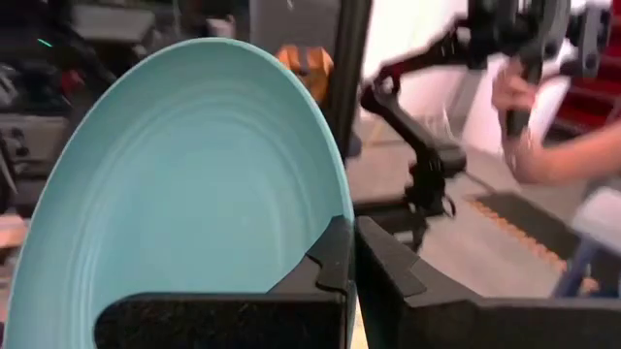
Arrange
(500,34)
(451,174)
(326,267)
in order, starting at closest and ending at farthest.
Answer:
(326,267), (500,34), (451,174)

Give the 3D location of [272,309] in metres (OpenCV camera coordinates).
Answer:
(-0.004, 0.014, 0.034)

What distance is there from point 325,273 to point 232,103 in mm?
120

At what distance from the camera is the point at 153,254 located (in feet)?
0.561

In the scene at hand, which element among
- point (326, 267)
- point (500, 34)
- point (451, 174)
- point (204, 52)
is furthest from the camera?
point (451, 174)

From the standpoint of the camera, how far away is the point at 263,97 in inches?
5.82

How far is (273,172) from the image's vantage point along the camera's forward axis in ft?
0.497

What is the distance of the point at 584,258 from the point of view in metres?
0.715

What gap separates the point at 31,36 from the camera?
1.019 ft

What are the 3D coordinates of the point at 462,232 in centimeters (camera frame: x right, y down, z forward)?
(87.0, 31.5, 182.3)

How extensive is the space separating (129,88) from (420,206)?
592 millimetres

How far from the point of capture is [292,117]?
0.138 meters

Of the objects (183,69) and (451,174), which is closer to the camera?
(183,69)

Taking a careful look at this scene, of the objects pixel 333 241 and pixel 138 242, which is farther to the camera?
pixel 138 242

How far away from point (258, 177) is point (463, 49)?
477mm

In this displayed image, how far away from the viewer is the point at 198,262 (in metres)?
0.162

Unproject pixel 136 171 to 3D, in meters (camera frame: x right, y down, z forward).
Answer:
(-0.104, -0.004, 0.183)

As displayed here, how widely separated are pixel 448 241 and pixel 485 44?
1474 mm

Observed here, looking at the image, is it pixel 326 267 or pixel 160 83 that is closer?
pixel 326 267

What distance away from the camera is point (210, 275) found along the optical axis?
158 mm

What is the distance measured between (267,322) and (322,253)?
0.137 feet

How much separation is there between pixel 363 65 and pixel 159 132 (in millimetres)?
311

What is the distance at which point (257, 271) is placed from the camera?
0.491ft
